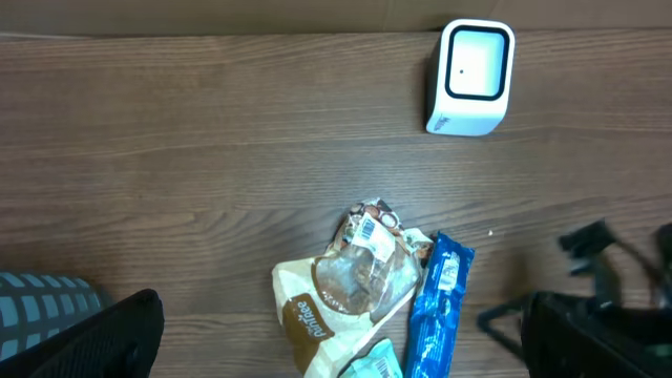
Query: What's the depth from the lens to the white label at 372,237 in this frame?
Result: 15.8 in
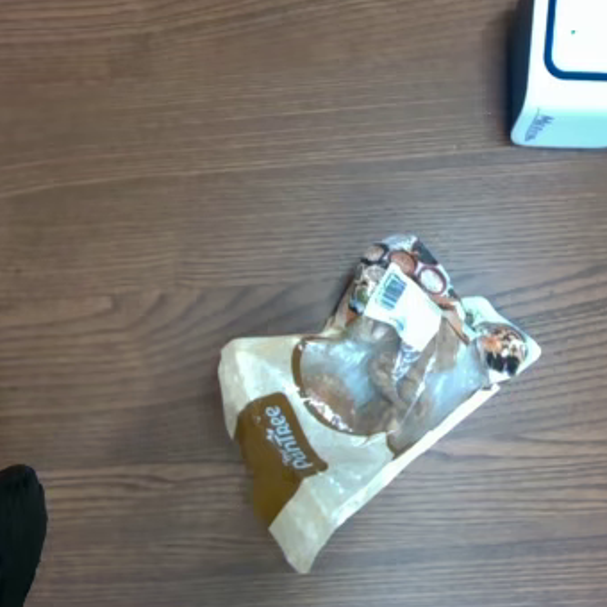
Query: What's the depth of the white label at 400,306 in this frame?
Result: 14.8 in
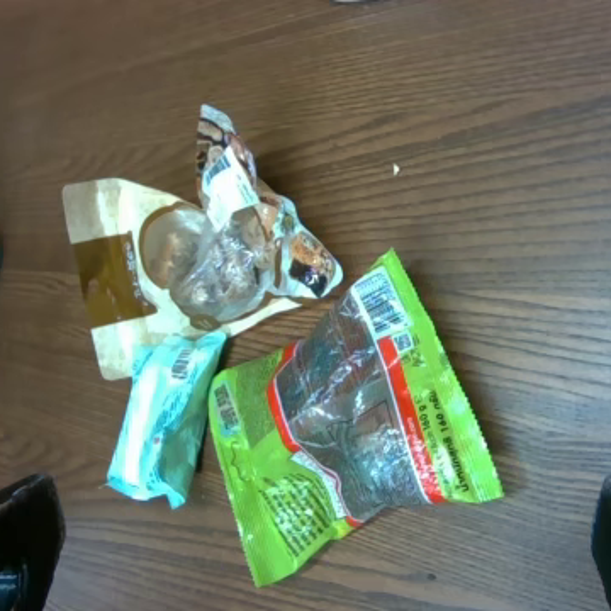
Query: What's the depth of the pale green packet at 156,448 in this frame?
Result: 15.1 in
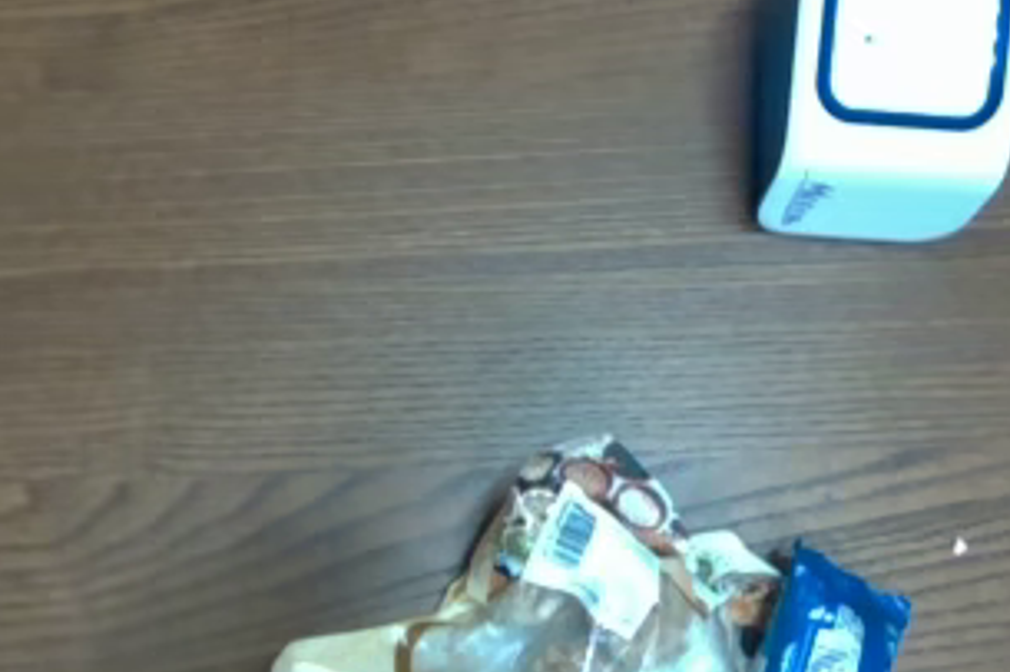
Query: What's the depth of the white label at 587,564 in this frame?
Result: 15.8 in
